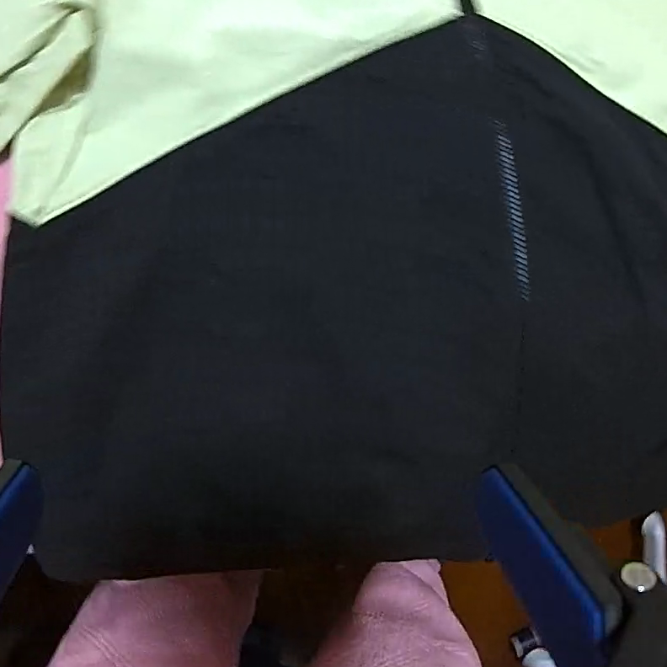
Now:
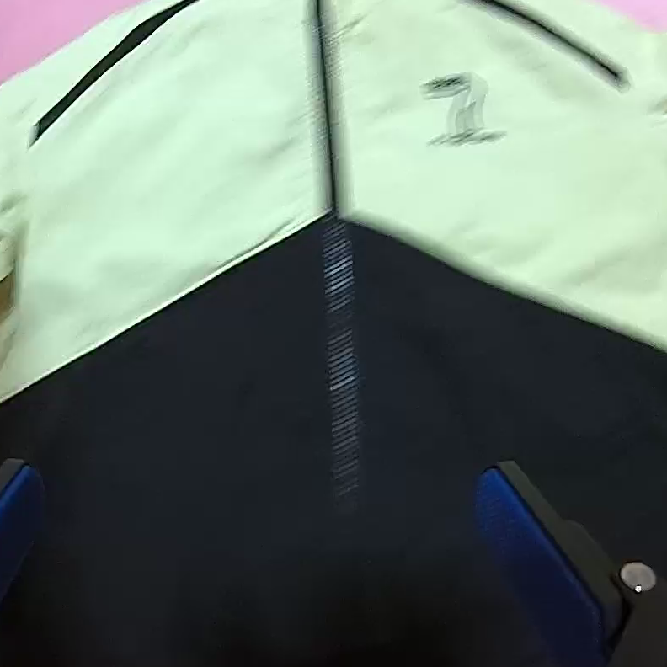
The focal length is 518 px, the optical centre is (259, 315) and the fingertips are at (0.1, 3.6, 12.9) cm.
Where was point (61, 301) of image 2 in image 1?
[166, 74]
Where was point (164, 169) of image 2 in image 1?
out of view
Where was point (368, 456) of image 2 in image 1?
[533, 235]
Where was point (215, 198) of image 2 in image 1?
out of view
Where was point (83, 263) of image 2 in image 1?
[193, 32]
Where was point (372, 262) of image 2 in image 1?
[511, 61]
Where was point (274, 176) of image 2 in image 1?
out of view
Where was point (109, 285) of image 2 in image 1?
[231, 56]
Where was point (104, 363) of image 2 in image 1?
[234, 142]
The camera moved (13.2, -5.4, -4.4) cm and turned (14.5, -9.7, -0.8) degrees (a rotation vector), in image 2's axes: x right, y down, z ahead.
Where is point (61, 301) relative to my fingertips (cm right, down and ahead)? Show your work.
Same point in image 1: (166, 74)
Lens distortion: large, but it mostly cancels out here
Without the rotation = (166, 74) rotated by (-14.5, 9.7, 0.8) degrees = (261, 221)
Parallax in x = 261 - 61 = 200 px
Pixels from centre = 261 - 259 = 2 px
Depth = (focal length * move right - pixels from centre * move ahead) / parallax = (518 * 13.2 - 2 * (-4.4)) / 200 = (6837.6 - (-8.8)) / 200 = 6846.4 / 200 = 34.2 cm
Right of the camera ~ -13.8 cm
Down from the camera ~ -0.9 cm
Offset = (right, down, depth) - fingertips = (-13.8, -0.9, 34.2) - (0.1, 3.6, 12.9) = (-13.9, -4.5, 21.3) cm
Between the fingers? no
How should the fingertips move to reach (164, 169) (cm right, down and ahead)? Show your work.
Same point in image 1: out of view, so can't triangulate
Estimated depth ~ 34.8 cm
Right of the camera ~ -6.6 cm
Down from the camera ~ -10.2 cm
Offset = (right, down, depth) - fingertips = (-6.6, -10.2, 34.8) - (0.1, 3.6, 12.9) = (-6.7, -13.8, 21.9) cm
Between the fingers? no
